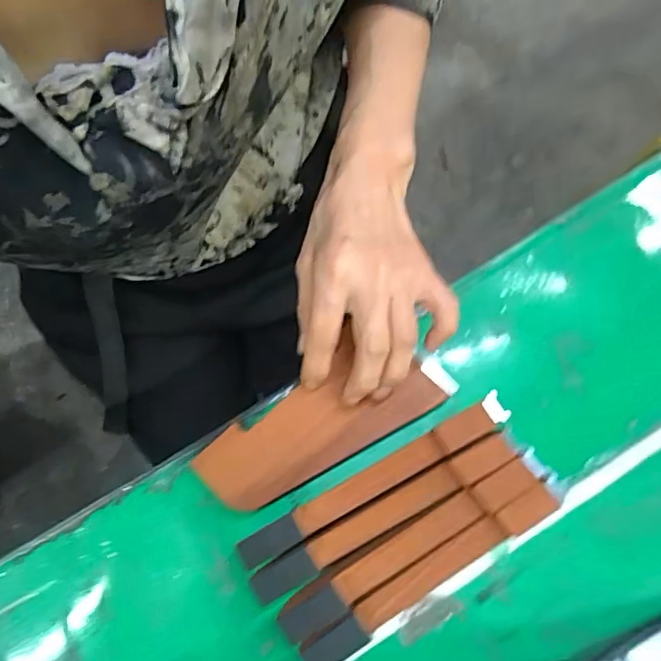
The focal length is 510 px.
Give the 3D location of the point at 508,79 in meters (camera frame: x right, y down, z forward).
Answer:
(0.402, -0.566, 1.393)

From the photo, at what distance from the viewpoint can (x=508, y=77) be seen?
1.394 metres

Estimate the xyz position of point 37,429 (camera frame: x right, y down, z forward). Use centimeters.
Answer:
(-58.3, 20.1, 93.0)

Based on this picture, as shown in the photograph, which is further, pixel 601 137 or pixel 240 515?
pixel 601 137

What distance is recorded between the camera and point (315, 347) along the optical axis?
11.56 inches

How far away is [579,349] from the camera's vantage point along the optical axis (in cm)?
36.5

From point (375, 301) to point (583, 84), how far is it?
1.337 m

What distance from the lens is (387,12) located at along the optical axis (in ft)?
1.081

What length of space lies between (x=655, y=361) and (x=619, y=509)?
10.0cm

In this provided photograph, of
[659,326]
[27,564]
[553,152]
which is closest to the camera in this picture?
[27,564]

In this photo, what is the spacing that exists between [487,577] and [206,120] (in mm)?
286

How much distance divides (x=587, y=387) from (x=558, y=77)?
125.6cm

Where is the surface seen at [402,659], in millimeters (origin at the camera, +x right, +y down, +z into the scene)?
(41, 193, 277)

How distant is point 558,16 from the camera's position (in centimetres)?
149.5

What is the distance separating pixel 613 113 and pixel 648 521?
1291 mm

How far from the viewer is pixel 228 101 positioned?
0.739ft

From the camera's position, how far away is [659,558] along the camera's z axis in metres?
0.314

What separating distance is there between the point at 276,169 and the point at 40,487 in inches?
32.55

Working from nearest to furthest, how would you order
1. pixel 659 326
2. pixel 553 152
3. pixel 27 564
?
1. pixel 27 564
2. pixel 659 326
3. pixel 553 152

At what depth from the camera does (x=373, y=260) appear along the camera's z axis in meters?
0.288

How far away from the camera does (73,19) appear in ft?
0.700

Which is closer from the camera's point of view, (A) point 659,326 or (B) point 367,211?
(B) point 367,211

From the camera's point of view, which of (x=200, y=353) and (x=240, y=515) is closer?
(x=240, y=515)
